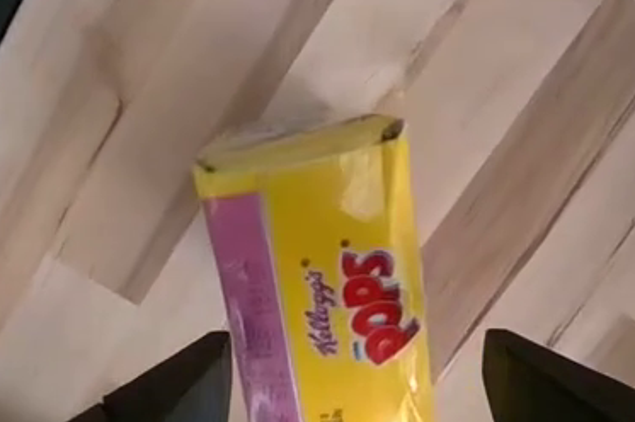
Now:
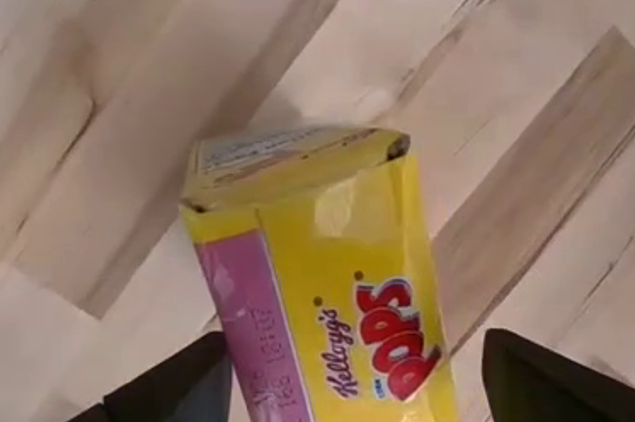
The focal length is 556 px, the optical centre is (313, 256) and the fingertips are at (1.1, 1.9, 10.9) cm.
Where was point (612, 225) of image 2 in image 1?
[629, 183]
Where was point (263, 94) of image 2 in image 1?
[278, 78]
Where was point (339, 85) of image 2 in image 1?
[350, 63]
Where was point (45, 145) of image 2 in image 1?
[78, 143]
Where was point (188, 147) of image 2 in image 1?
[210, 136]
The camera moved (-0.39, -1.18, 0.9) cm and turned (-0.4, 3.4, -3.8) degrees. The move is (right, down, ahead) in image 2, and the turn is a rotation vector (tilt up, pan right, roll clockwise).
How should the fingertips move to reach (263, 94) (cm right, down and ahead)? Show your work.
Match in image 1: (278, 78)
Lens distortion: small
With the camera's turn undone = (278, 78) rotated by (0.4, -3.4, 3.8) degrees = (257, 70)
Parallax in y = 70 - 94 = -24 px
Pixels from centre = 70 - 256 = -186 px
Depth = (focal length * move down - pixels from centre * move ahead) / parallax = (556 * (-1.18) - (-186) * 0.9) / (-24) = (-656.08 - (-167.4)) / (-24) = -488.68 / (-24) = 20.4 cm
Right of the camera = (x - centre x) * depth / focal length = (263 - 313) * 20.4 / 556 = -1.8 cm
Down from the camera = (y - centre y) * depth / focal length = (94 - 256) * 20.4 / 556 = -5.9 cm
Offset = (right, down, depth) - fingertips = (-1.8, -5.9, 20.4) - (1.1, 1.9, 10.9) = (-2.9, -7.8, 9.5) cm
Is that point where the fingertips would close? no
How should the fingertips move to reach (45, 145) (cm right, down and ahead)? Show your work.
Match in image 1: (78, 143)
Lens distortion: small
With the camera's turn undone = (78, 143) rotated by (0.4, -3.4, 3.8) degrees = (46, 119)
Parallax in y = 119 - 145 = -26 px
Pixels from centre = 119 - 256 = -137 px
Depth = (focal length * move down - pixels from centre * move ahead) / parallax = (556 * (-1.18) - (-137) * 0.9) / (-26) = (-656.08 - (-123.3)) / (-26) = -532.78 / (-26) = 20.5 cm
Right of the camera = (x - centre x) * depth / focal length = (45 - 313) * 20.5 / 556 = -9.9 cm
Down from the camera = (y - centre y) * depth / focal length = (145 - 256) * 20.5 / 556 = -4.1 cm
Offset = (right, down, depth) - fingertips = (-9.9, -4.1, 20.5) - (1.1, 1.9, 10.9) = (-11.0, -6.0, 9.6) cm
Is that point where the fingertips would close? no
